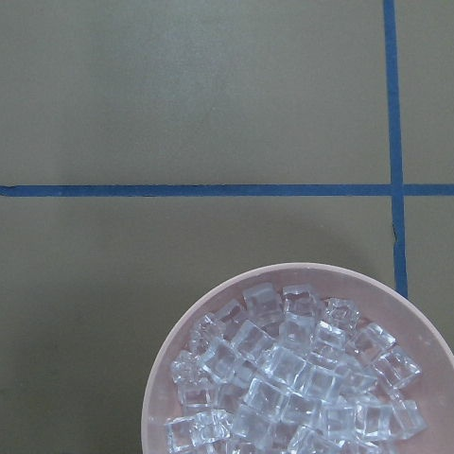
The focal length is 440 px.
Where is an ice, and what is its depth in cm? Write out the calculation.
Location: (251, 340)
Endpoints: (238, 331), (263, 351)
Size in pixels = √((263 - 238)² + (351 - 331)²) = 32 px
Physical size ≈ 2.2 cm
Depth = focal length · physical size / size in pixels = 440 · 2.2 / 32 = 30.3 cm
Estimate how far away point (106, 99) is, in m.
0.39
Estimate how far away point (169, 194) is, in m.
0.38
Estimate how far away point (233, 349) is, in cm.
31.0
